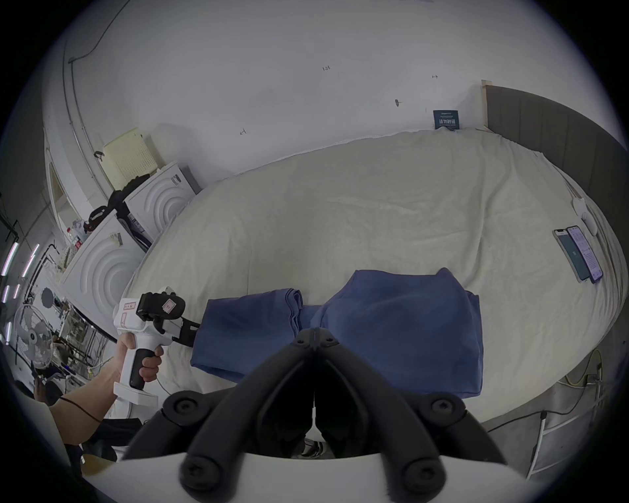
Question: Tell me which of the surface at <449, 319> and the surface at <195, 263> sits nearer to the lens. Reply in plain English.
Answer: From the camera's viewpoint, the closer of the surface at <449, 319> and the surface at <195, 263> is the surface at <449, 319>.

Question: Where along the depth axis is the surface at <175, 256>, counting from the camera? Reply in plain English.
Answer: The surface at <175, 256> has a depth from the camera of 58cm.

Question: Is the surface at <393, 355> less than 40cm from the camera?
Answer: yep

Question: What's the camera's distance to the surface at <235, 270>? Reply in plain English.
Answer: From the lens, the surface at <235, 270> is about 41cm away.

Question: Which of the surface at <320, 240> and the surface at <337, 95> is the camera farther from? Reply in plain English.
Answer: Out of the surface at <320, 240> and the surface at <337, 95>, the one further from the camera is the surface at <337, 95>.

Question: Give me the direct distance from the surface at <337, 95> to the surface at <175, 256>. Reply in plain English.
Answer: distance from the surface at <337, 95> to the surface at <175, 256> is roughly 114cm

